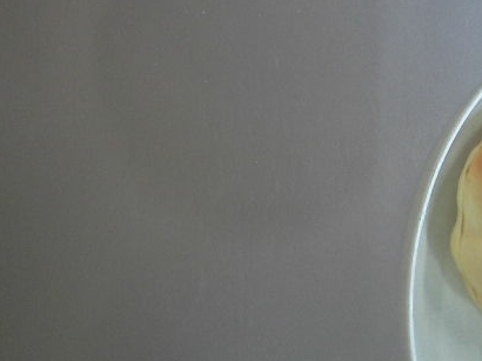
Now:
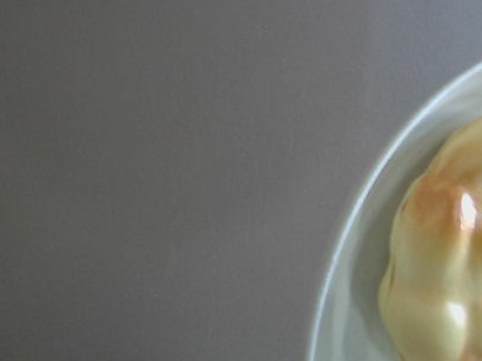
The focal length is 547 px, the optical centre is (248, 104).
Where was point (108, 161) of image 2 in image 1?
[134, 190]
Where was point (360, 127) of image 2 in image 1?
[374, 147]
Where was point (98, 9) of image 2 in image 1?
[120, 45]
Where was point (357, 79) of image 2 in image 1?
[370, 100]
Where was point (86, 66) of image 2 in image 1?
[110, 100]
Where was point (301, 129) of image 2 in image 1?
[318, 152]
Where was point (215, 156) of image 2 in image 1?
[236, 181]
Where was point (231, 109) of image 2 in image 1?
[249, 135]
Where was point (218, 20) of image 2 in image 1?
[234, 50]
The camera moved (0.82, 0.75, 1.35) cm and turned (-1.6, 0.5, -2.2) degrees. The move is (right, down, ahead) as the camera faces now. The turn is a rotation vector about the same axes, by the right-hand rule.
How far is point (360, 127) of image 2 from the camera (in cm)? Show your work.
Match in image 1: (374, 147)
Lens distortion: small
Without the rotation = (374, 147) rotated by (1.6, -0.5, 2.2) degrees = (367, 136)
Shift in y = 136 − 127 = 9 px, too small to triangulate
Depth ≈ 38.6 cm
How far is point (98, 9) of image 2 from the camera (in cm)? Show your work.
Match in image 1: (120, 45)
Lens distortion: small
Without the rotation = (120, 45) rotated by (1.6, -0.5, 2.2) degrees = (117, 24)
Shift in x = 117 − 98 = 19 px
Pixels from centre = 117 − 248 = -131 px
Depth = (focal length × move right − pixels from centre × move ahead) / shift = (547 × 0.82 − (-131) × 1.35) / 19 = (448.54 − (-176.85)) / 19 = 625.39 / 19 = 32.9 cm
